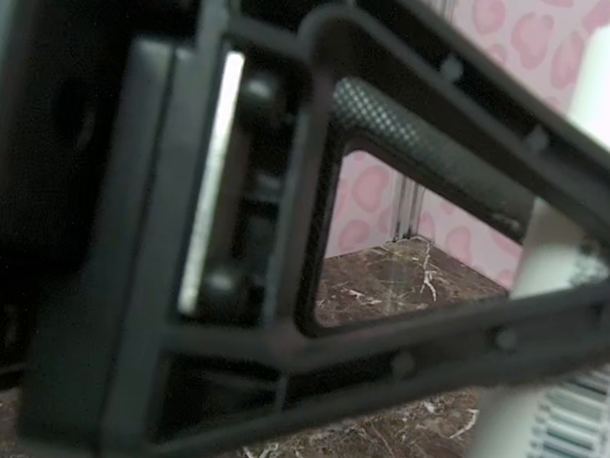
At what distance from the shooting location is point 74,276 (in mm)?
65

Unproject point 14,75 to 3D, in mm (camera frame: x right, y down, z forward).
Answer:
(-23, -12, 51)

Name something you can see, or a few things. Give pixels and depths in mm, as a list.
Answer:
- glue stick (586,431): 77 mm

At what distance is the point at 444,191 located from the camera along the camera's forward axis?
111 millimetres

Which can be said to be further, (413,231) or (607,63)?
(413,231)

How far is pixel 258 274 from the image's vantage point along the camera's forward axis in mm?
73

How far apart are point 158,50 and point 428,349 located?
46 mm

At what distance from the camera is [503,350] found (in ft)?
0.237

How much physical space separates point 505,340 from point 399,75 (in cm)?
3.6

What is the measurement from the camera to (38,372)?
6.5 cm

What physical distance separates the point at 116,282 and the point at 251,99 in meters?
0.024

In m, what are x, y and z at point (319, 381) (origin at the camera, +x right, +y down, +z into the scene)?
(0.002, 0.017, 0.068)

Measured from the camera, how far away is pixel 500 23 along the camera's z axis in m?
0.733

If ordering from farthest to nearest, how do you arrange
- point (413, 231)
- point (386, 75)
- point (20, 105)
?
point (413, 231)
point (386, 75)
point (20, 105)

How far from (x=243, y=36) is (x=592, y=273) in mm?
58

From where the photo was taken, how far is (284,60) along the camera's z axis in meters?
0.067

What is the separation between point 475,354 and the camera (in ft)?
0.238
